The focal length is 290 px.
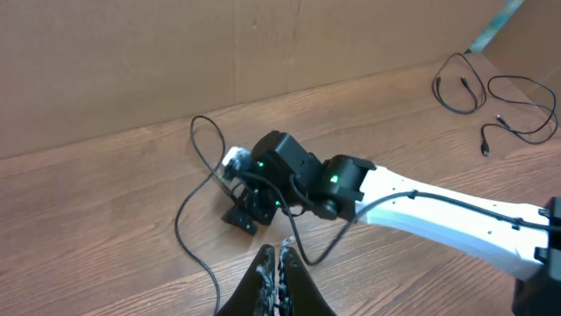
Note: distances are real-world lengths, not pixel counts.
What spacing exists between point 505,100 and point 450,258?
587 mm

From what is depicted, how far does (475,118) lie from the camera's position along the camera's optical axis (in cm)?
82.6

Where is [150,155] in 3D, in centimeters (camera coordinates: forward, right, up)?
(66.2, -30.6, 0.6)

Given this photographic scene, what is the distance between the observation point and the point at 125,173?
0.634m

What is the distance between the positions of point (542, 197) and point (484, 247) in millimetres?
602

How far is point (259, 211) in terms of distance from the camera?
49.2 cm

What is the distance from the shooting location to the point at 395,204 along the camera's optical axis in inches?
13.43

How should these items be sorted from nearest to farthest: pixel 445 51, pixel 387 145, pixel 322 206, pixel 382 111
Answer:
pixel 322 206 → pixel 387 145 → pixel 382 111 → pixel 445 51

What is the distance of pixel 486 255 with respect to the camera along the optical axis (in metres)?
0.299

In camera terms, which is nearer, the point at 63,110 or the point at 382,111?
the point at 63,110

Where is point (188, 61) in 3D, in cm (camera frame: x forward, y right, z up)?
(60.2, -19.8, 20.6)

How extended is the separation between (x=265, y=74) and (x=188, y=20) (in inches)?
9.19

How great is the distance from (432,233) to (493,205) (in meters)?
0.068

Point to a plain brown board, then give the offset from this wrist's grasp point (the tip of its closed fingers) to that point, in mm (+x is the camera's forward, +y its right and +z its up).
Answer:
[131, 61], offset (458, -291, 224)

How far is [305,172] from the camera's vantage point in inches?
16.19

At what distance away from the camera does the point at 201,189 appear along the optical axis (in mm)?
631

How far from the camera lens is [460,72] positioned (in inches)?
36.58

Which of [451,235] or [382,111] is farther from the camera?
[382,111]
